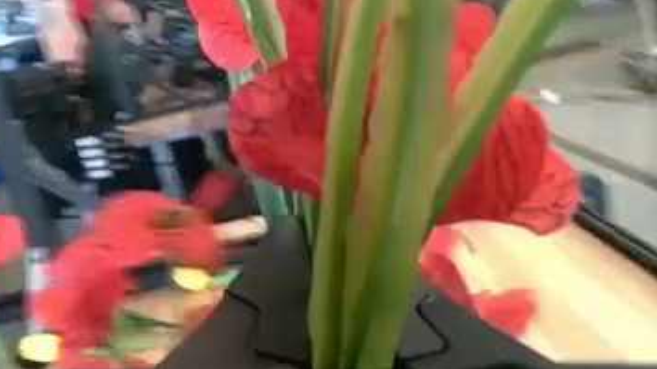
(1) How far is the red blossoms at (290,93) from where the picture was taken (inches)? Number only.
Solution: 3.7
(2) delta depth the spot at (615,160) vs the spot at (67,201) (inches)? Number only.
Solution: 94.1
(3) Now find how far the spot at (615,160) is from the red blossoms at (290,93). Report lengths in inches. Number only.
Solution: 136.1
